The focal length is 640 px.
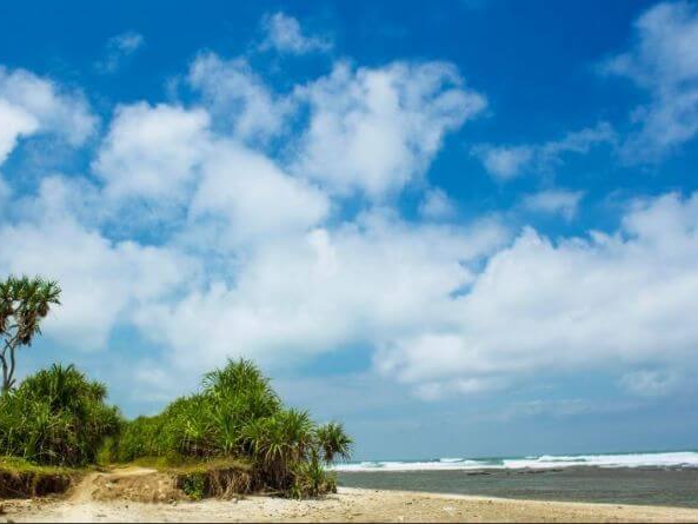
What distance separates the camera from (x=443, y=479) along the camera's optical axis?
4047cm

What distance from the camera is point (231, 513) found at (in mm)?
15061

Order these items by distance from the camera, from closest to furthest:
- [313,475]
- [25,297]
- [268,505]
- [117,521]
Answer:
[117,521], [268,505], [313,475], [25,297]

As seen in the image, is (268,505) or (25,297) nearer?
(268,505)

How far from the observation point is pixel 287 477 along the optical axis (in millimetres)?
19785

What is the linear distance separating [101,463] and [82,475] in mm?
5650

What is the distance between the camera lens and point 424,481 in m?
39.8

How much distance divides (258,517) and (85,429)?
30.8 ft

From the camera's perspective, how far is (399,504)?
1822cm

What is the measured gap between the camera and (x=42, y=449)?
1864 cm

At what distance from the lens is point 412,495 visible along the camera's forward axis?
22.5 m

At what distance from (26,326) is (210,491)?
50.3 ft

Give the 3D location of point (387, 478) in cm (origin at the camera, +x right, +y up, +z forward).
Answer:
(272, -1530, 4557)

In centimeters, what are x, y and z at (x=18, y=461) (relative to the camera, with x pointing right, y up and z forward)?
(-893, -537, 1703)

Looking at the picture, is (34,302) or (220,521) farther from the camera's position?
(34,302)

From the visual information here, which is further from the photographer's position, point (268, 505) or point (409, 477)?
point (409, 477)

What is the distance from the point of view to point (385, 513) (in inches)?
615

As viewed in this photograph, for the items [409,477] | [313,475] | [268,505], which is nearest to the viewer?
[268,505]

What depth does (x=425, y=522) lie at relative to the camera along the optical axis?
541 inches

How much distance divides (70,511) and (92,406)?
967 cm

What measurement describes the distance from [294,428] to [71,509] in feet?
24.0

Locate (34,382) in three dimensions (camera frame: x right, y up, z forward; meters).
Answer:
(-10.40, -3.98, 20.92)

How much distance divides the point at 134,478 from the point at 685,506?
617 inches
